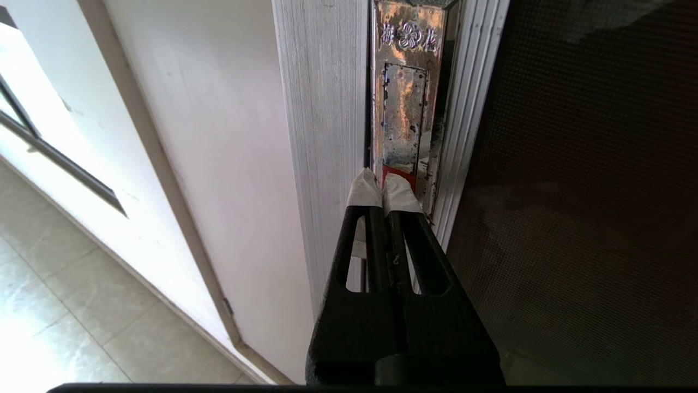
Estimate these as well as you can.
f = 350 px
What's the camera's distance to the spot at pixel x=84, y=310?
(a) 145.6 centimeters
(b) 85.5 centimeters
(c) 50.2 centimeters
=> a
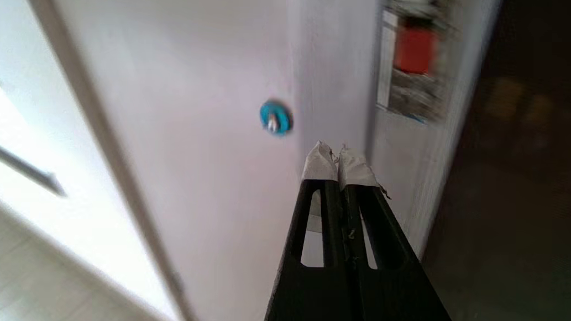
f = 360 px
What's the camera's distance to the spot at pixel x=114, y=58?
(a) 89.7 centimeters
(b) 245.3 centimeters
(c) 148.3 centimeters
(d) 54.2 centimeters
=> d
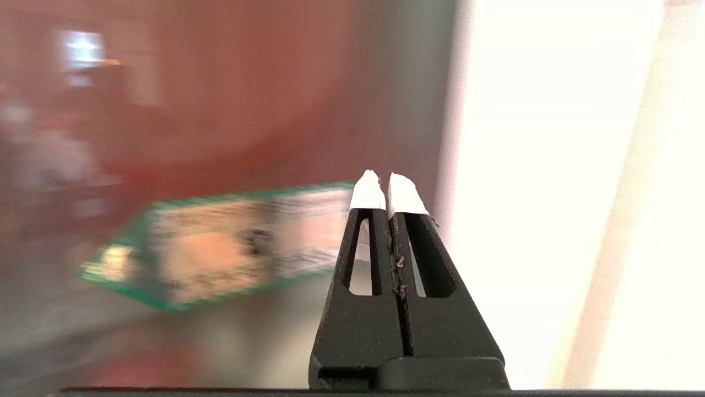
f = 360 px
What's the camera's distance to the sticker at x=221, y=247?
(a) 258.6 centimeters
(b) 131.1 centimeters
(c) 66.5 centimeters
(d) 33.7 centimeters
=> d
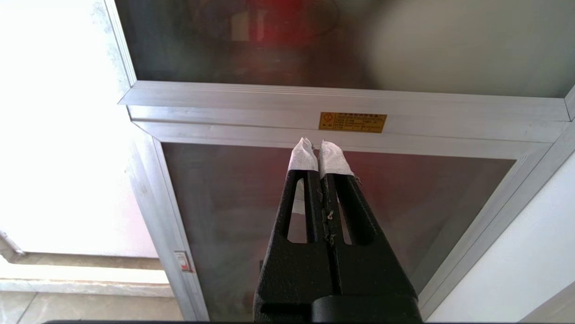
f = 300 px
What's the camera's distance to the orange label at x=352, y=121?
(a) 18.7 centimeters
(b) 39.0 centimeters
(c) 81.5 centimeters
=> b
